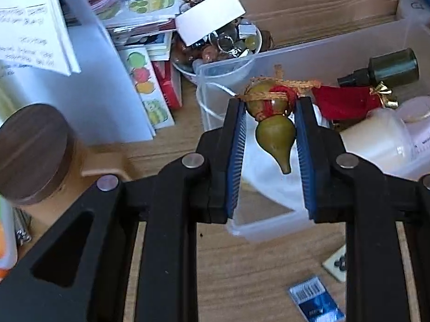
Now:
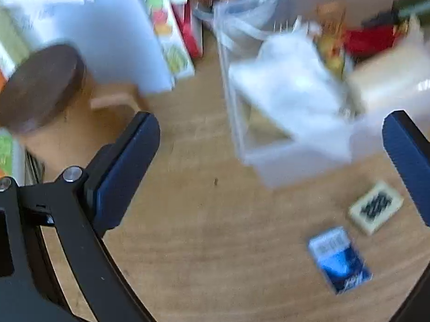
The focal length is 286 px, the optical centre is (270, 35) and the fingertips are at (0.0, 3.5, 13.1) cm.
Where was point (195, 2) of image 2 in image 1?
[175, 55]
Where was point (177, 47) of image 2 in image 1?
[158, 101]
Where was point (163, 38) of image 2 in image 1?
[144, 94]
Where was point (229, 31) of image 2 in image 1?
[210, 92]
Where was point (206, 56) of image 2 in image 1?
[185, 106]
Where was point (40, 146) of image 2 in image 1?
[34, 210]
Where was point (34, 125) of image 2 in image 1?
[34, 196]
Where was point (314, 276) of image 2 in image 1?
[295, 316]
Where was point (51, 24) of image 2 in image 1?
[32, 76]
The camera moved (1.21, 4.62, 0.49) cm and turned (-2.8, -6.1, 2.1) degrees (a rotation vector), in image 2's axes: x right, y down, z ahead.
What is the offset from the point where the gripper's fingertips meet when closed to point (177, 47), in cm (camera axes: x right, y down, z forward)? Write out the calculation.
Match in image 1: (158, 101)
Lens distortion: too large to triangulate
Estimated depth ~ 27.9 cm
Right of the camera ~ -9.4 cm
Down from the camera ~ 1.2 cm
From the fingertips = (right, down, depth) - fingertips = (-9.4, 1.2, 27.9) - (0.0, 3.5, 13.1) = (-9.4, -2.3, 14.8) cm
If I closed now, would that point be between the fingertips? no
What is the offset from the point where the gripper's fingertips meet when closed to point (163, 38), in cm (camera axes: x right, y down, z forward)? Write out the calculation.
Match in image 1: (144, 94)
Lens distortion: too large to triangulate
Estimated depth ~ 26.8 cm
Right of the camera ~ -10.7 cm
Down from the camera ~ 0.2 cm
From the fingertips = (right, down, depth) - fingertips = (-10.7, 0.2, 26.8) - (0.0, 3.5, 13.1) = (-10.7, -3.3, 13.7) cm
If I closed now, would that point be between the fingertips? no
